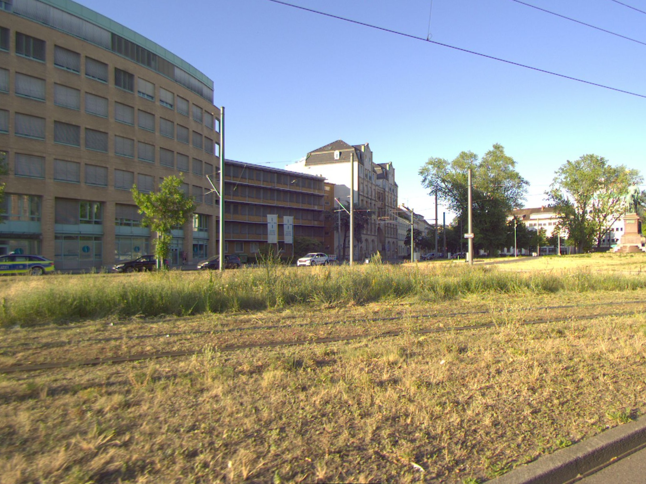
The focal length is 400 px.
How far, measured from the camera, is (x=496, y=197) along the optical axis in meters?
72.2

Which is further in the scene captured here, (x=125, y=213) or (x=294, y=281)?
(x=125, y=213)

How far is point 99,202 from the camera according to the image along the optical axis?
43.6m

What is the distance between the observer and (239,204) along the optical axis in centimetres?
6938

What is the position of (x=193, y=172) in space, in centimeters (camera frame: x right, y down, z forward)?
(-1728, -896, 5462)

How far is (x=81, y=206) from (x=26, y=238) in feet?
28.8

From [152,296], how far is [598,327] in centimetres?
881

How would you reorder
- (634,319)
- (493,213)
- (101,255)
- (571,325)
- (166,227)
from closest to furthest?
1. (571,325)
2. (634,319)
3. (166,227)
4. (101,255)
5. (493,213)

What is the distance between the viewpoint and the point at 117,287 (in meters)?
9.09

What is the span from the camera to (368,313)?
336 inches

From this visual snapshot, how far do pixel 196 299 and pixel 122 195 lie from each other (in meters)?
40.8

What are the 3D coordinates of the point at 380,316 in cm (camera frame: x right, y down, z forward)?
(125, 153, 847)

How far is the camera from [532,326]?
677cm

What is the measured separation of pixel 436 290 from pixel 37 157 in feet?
137

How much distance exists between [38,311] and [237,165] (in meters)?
63.3

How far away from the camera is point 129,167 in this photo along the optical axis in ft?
150

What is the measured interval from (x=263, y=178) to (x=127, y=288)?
214ft

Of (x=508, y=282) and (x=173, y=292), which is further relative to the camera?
(x=508, y=282)

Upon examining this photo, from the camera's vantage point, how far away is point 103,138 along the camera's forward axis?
143ft

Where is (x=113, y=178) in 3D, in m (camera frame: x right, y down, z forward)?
(-22.45, -6.55, 44.42)

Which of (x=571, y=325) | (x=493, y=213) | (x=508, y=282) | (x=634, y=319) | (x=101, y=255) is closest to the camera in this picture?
(x=571, y=325)

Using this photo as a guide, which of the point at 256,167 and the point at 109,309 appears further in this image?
the point at 256,167

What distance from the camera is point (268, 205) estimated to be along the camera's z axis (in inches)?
2894
